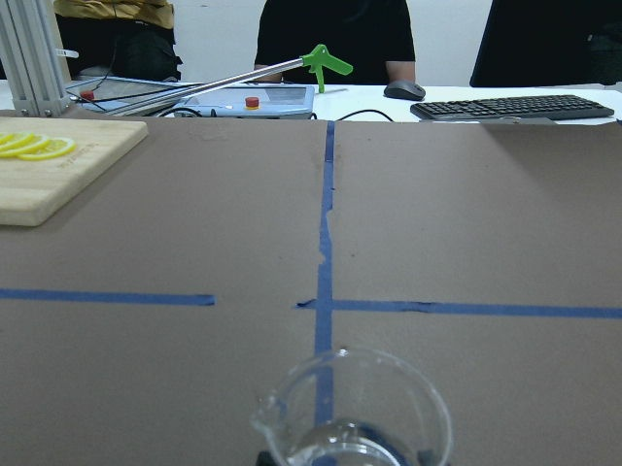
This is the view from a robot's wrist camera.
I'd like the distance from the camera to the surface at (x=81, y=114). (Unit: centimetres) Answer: 62.0cm
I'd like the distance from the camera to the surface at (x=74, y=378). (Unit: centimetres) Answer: 23.8cm
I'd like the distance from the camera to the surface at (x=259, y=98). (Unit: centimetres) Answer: 102.3cm
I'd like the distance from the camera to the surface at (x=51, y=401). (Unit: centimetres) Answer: 22.5cm
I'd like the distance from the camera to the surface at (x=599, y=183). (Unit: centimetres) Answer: 46.3cm
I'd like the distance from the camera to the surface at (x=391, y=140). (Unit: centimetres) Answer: 56.8cm
